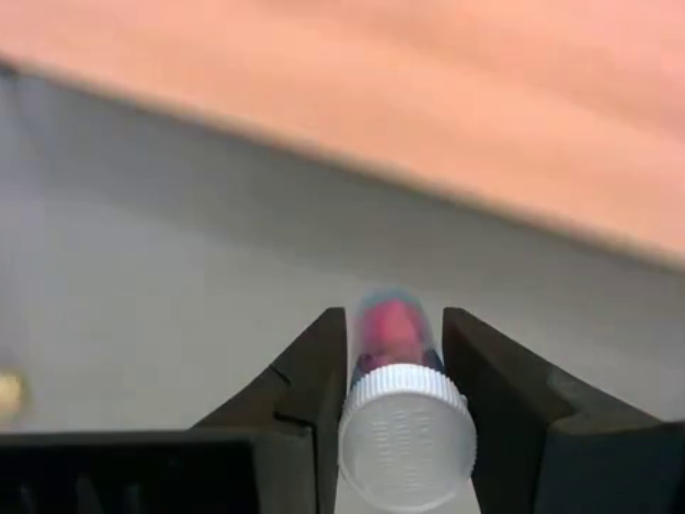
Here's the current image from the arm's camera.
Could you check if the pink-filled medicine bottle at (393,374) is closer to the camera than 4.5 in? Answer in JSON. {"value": true}
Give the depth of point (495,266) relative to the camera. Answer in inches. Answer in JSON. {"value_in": 10}
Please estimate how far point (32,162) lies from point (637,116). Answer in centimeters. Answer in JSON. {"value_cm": 30}
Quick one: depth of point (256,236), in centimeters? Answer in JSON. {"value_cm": 25}
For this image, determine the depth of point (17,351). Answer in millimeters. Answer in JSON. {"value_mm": 259}
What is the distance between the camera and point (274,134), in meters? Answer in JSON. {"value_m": 0.20}
